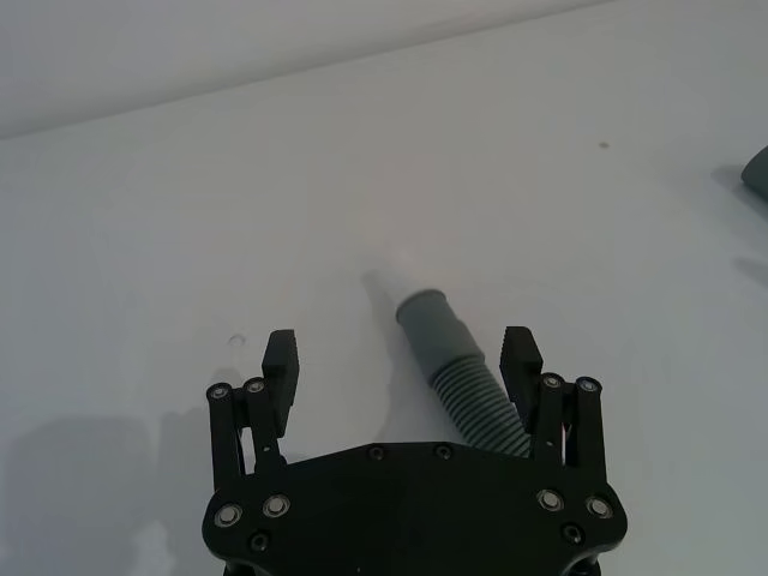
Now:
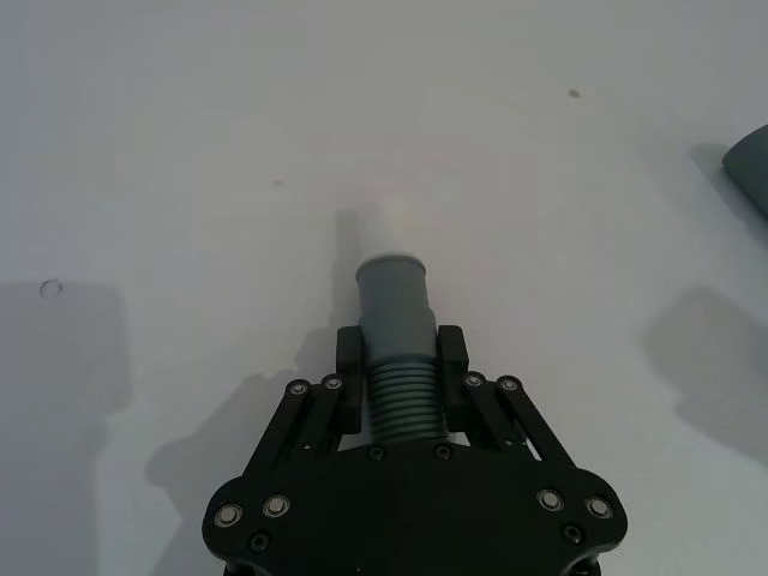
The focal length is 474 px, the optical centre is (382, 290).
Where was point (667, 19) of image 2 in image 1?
[657, 72]
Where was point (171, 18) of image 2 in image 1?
[289, 136]
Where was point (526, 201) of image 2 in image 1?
[574, 223]
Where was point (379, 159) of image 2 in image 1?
[457, 209]
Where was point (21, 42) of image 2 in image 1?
[196, 170]
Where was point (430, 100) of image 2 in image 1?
[484, 162]
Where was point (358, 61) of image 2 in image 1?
[426, 144]
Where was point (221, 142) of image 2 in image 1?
[342, 214]
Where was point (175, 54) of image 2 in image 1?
[297, 160]
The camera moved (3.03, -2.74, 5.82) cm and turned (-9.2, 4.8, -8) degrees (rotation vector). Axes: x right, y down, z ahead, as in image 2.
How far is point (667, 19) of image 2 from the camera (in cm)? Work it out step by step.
Same point in image 1: (657, 72)
Lens distortion: small
Without the rotation = (657, 72) rotated by (9.2, -4.8, 8) degrees = (660, 26)
Disparity in x = 660 - 667 = -7 px, too small to triangulate
Depth by eye ≈ 29.5 cm
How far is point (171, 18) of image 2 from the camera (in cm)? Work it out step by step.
Same point in image 1: (289, 136)
Lens distortion: small
Without the rotation = (289, 136) rotated by (9.2, -4.8, 8) degrees = (269, 27)
Disparity in x = 269 - 171 = 98 px
Pixels from centre = 269 - 382 = -113 px
Depth = (focal length × move right - pixels from centre × move ahead) / disparity = (474 × 3.03 - (-113) × 5.82) / 98 = (1436.22 - (-657.66)) / 98 = 2093.88 / 98 = 21.4 cm
